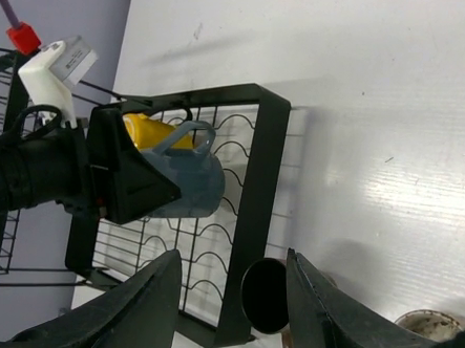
(1) With x growing to the right, is centre_x minus the yellow mug at (148, 132)'s x greater than zero?
Solution: Yes
(2) If a tool sits on the left side of the yellow mug at (148, 132) in the camera's view and pushes it sideways, will the yellow mug at (148, 132) move away from the gripper?
Solution: No
